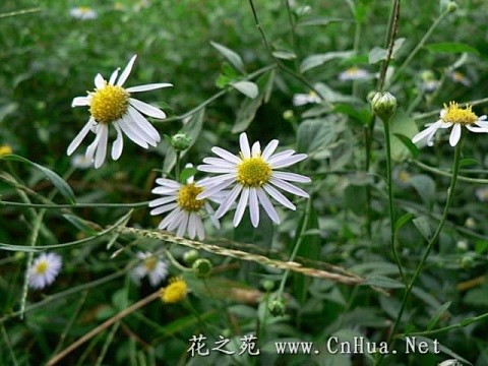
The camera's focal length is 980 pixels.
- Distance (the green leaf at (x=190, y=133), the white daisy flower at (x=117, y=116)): 26 mm
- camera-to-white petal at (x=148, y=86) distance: 242 mm
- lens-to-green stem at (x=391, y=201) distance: 223 mm
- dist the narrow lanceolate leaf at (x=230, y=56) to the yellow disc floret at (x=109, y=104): 48 mm
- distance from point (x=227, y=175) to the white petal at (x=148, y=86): 30 mm
